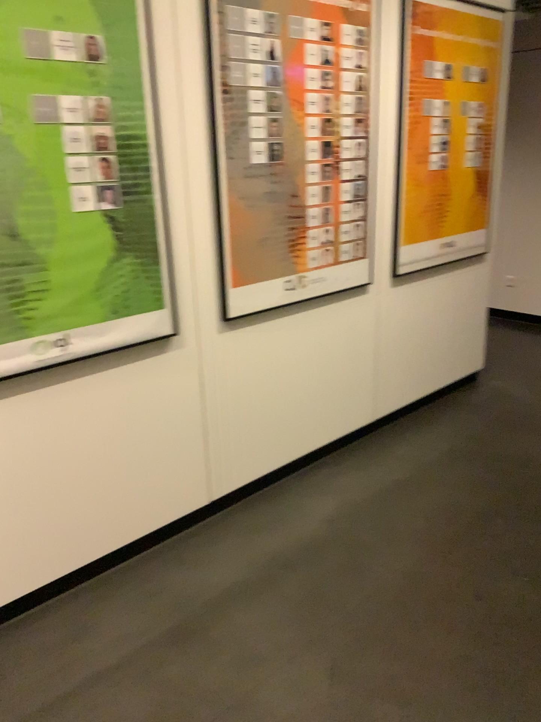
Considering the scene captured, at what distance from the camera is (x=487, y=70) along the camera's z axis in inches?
130

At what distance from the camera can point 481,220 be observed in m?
3.56

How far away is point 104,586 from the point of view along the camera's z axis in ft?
7.07

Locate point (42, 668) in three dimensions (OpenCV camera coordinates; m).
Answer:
(-0.68, 0.95, 1.82)

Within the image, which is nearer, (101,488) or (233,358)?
(101,488)

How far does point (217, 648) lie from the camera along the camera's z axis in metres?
1.87

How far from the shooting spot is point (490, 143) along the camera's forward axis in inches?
136

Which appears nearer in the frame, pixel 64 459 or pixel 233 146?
pixel 64 459

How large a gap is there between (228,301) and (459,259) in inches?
68.8

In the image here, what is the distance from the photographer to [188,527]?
2459 millimetres

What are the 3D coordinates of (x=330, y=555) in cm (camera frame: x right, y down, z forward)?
(23, 77, 229)

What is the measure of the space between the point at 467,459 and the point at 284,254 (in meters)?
1.38

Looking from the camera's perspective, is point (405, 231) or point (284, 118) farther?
point (405, 231)

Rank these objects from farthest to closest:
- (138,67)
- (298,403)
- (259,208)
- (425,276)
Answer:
(425,276)
(298,403)
(259,208)
(138,67)

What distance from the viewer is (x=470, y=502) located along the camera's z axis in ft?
8.51

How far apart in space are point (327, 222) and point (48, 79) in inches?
51.4

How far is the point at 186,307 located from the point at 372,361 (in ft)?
4.11

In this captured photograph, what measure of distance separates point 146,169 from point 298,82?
780 mm

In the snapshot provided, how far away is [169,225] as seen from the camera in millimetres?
2107

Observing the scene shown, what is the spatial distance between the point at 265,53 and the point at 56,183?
3.16 feet

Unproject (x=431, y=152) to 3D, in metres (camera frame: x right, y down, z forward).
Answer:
(0.83, -1.03, 3.08)

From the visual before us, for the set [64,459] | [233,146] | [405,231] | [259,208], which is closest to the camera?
[64,459]

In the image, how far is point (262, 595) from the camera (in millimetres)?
2096
